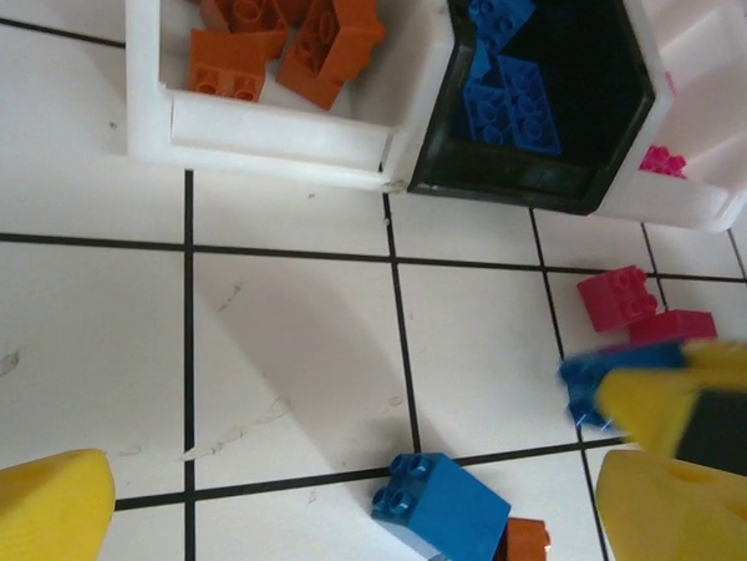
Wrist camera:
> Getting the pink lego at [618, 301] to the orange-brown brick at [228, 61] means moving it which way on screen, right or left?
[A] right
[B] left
B
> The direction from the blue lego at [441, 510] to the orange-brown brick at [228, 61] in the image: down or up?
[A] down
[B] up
B
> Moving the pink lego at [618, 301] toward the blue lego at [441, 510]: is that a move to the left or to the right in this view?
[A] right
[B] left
B
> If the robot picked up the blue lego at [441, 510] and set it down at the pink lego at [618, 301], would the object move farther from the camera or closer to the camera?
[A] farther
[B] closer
A
